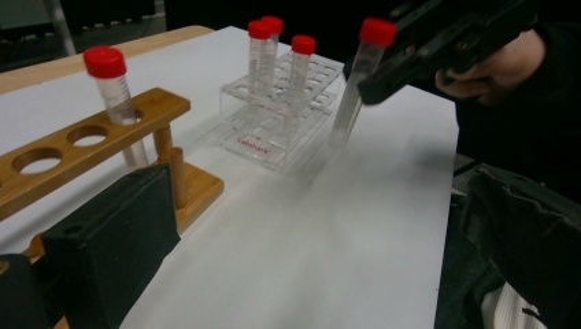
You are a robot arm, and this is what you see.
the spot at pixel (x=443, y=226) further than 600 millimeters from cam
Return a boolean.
false

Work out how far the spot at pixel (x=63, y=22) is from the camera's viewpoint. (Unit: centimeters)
145.1 centimeters, roughly.

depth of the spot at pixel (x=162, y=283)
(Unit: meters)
I'd say 0.209 meters.

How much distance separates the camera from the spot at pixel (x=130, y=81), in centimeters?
Close to 41.2 centimeters.

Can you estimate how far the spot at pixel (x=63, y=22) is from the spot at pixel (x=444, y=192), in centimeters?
Straight line: 185.7 centimeters.

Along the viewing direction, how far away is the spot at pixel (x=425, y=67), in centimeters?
The camera is 19.8 centimeters from the spot at pixel (x=425, y=67).

